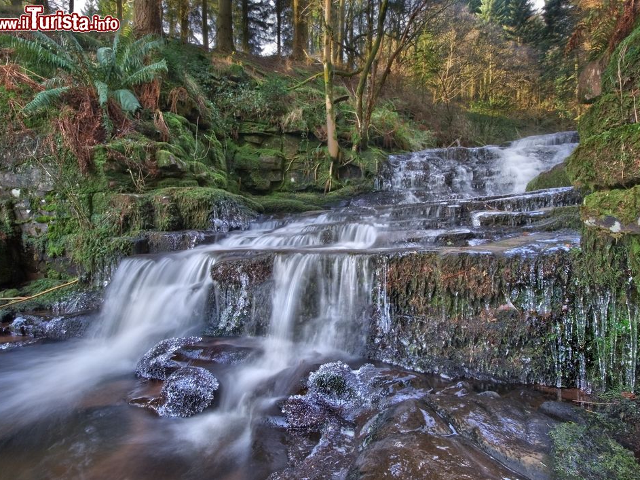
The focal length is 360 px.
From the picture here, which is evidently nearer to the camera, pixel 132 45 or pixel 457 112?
pixel 132 45

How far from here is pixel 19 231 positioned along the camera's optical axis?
263 inches

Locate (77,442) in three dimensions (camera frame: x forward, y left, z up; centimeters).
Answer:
(285, 193, -161)

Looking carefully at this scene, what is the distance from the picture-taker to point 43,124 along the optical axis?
7.06 metres

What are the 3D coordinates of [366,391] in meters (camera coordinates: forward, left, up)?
(3.34, -0.43, -1.40)

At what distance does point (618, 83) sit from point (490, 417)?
3352mm

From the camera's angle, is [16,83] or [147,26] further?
[147,26]

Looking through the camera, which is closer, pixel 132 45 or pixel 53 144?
pixel 53 144

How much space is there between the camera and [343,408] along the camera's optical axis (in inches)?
124

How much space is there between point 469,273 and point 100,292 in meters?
5.65

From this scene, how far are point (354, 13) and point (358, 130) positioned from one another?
6672 mm

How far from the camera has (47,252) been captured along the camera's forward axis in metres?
6.59

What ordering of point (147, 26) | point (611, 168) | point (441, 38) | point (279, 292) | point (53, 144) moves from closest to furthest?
point (611, 168)
point (279, 292)
point (53, 144)
point (147, 26)
point (441, 38)

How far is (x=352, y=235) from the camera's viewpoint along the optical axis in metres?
6.21

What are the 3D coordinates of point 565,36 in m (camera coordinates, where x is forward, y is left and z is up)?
(15.26, -10.41, 8.63)

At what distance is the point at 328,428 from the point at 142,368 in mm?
2336

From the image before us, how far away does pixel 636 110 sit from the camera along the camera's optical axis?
3.24 meters

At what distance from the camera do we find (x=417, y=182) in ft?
36.8

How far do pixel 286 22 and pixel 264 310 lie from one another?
19407mm

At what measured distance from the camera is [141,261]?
560 cm

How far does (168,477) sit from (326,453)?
1.11 m

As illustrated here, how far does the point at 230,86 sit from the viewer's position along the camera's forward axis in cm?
1178

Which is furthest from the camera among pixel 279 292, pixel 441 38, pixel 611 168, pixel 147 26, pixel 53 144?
pixel 441 38
